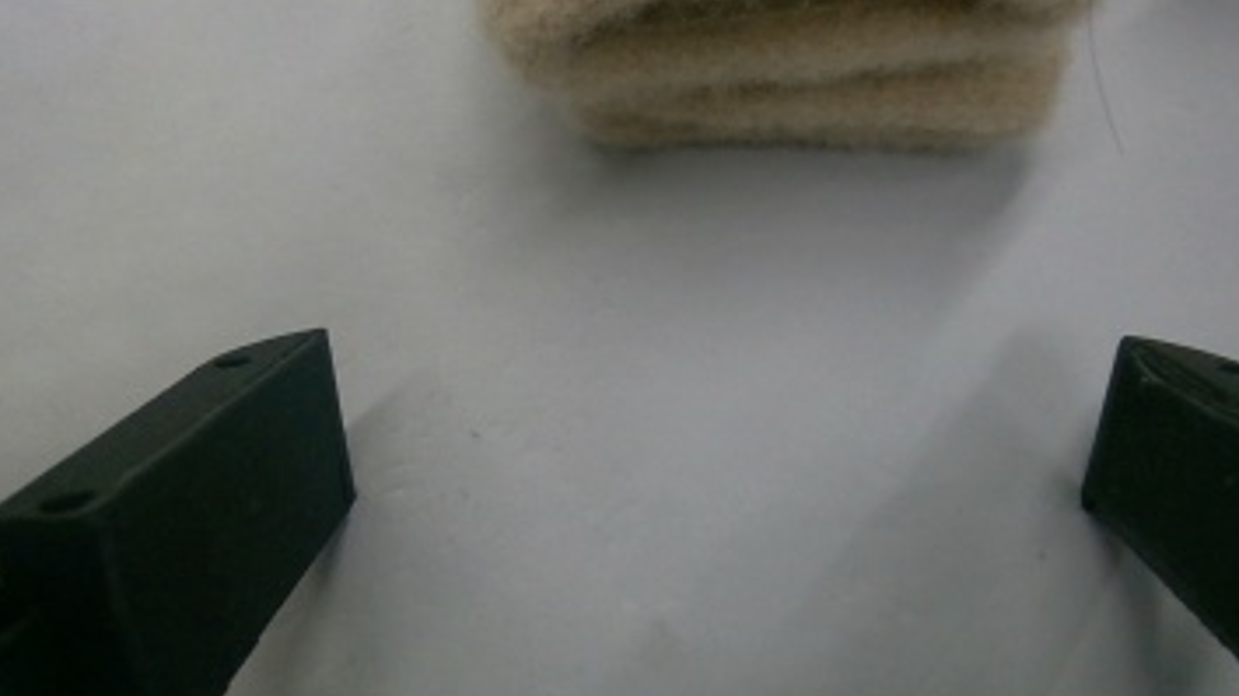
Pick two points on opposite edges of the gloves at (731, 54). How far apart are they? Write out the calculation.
Actual span: about 6.8 cm
Opposite edges: (502, 54), (1065, 54)
Span in pixels = 1065 - 502 = 563 px
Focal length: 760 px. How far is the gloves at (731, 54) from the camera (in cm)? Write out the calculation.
Depth = focal length * actual span / span in pixels = 760 * 6.8 / 563 = 9.2 cm
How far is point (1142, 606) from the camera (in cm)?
9.1
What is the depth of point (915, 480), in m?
0.10
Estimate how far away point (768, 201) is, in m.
0.11
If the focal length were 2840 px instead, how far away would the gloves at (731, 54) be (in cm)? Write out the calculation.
Depth = focal length * actual span / span in pixels = 2840 * 6.8 / 563 = 34.3 cm
